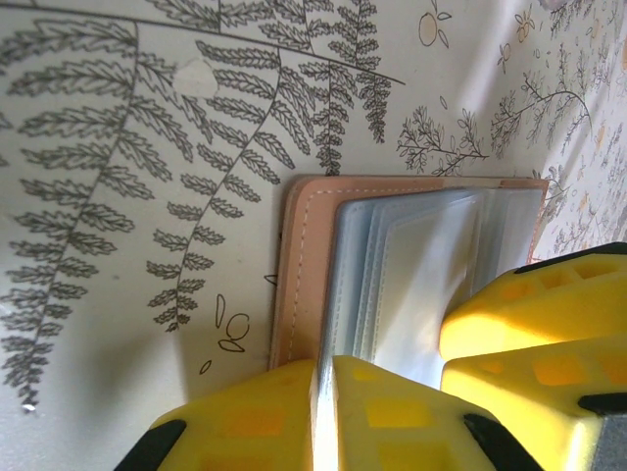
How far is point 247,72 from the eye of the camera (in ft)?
0.217

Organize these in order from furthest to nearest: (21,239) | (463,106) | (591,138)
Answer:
(591,138) > (463,106) > (21,239)

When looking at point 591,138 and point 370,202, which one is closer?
point 370,202

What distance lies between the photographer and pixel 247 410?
6.9 cm

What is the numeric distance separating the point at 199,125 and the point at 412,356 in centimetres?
9.8

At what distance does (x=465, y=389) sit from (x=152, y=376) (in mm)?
77

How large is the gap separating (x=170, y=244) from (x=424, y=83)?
0.079 meters

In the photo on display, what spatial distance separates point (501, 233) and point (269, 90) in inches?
4.80

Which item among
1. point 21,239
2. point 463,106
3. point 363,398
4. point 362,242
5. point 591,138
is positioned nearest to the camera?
point 21,239

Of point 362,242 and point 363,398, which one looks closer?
point 363,398

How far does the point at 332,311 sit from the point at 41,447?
58 mm

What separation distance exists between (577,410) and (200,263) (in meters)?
0.080

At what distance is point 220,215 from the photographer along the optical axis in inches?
2.74

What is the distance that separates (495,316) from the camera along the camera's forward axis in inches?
4.86

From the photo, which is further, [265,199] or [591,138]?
[591,138]

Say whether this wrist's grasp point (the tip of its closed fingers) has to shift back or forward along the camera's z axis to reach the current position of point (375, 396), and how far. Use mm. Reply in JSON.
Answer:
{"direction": "back", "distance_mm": 23}

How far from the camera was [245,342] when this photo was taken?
3.20 inches

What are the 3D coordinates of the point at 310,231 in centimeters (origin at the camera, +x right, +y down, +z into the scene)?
(-0.1, -0.1, 8.0)

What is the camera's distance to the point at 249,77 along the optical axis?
6.7 centimetres

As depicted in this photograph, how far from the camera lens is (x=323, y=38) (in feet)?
0.250

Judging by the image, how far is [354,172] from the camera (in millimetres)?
92

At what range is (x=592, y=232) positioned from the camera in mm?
332

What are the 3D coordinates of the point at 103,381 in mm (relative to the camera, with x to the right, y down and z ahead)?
(-35, 24, 62)

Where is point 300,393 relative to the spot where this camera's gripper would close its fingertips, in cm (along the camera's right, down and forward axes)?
(-0.5, -0.5, -2.2)

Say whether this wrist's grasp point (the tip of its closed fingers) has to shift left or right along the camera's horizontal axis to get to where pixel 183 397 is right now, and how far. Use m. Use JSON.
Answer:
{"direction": "left", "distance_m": 0.028}

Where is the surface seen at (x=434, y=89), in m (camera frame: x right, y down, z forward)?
(0.033, -0.041, 0.108)

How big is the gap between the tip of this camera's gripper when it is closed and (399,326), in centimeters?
3.1
